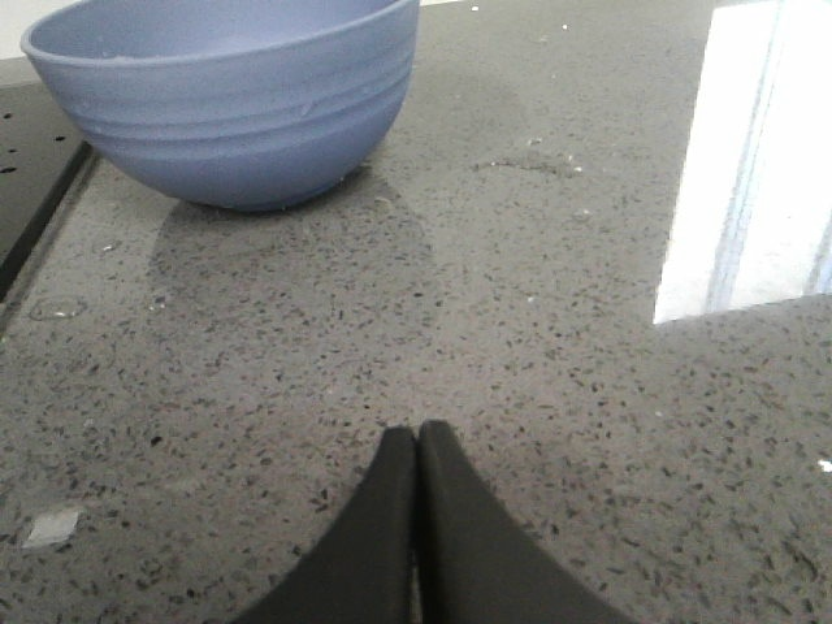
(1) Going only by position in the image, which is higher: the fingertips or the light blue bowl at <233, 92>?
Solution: the light blue bowl at <233, 92>
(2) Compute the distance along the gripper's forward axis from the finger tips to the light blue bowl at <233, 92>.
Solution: 11.0 cm
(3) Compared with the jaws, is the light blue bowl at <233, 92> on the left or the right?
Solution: left
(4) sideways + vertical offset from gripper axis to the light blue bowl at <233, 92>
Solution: 5.7 cm left, then 6.1 cm up
